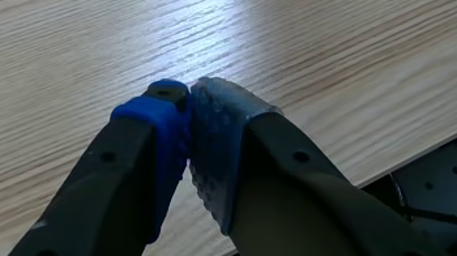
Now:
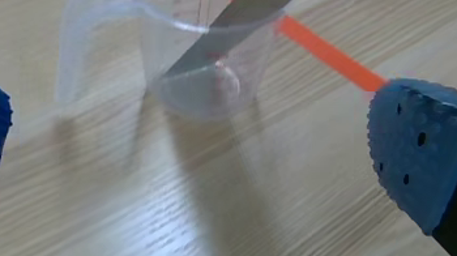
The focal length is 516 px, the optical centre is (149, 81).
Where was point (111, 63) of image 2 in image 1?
out of view
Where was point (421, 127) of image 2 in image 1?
on the gripper
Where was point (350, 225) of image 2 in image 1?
out of view
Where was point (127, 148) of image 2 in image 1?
out of view
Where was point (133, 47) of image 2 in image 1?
out of view
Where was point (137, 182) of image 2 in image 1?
out of view
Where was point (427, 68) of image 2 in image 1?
out of view
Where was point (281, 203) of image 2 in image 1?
out of view
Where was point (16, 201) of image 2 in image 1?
out of view
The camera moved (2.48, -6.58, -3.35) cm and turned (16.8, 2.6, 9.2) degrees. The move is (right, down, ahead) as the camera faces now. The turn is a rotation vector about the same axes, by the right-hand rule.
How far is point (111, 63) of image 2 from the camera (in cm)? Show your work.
Match in image 1: out of view, so can't triangulate
Depth by eye ≈ 37.0 cm
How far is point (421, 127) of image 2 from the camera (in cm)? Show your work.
Match in image 1: it moves with the camera, so can't triangulate
Depth by eye ≈ 9.5 cm
